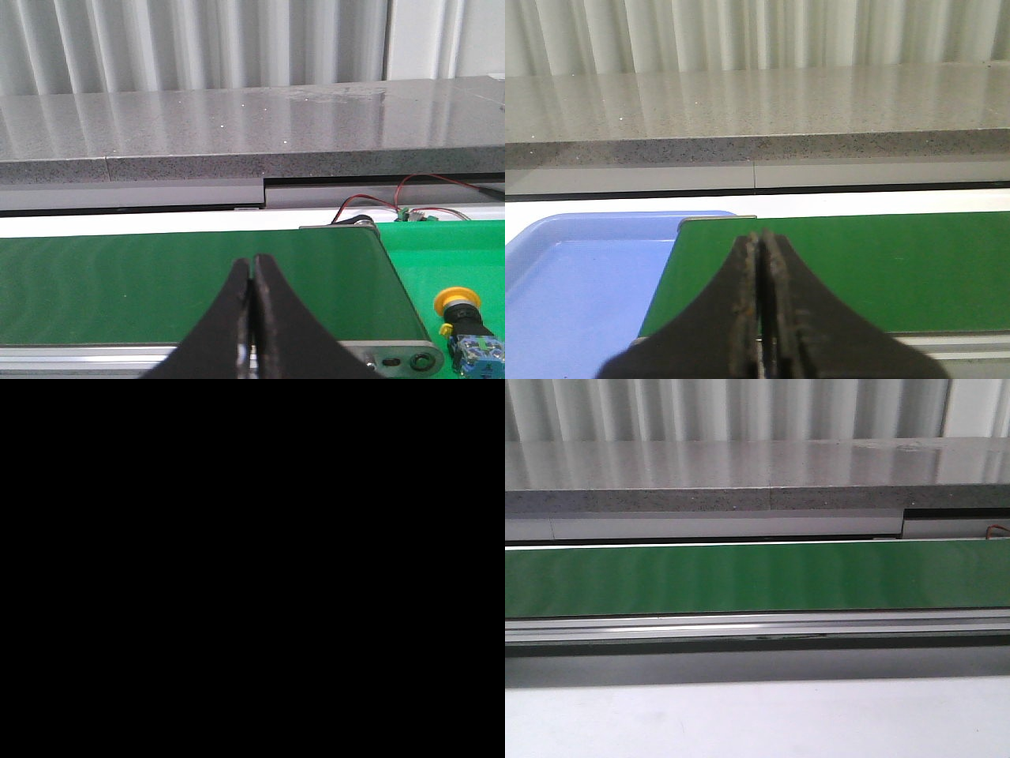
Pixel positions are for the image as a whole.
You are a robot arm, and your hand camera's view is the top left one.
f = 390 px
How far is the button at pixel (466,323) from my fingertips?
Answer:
Approx. 28.1 cm
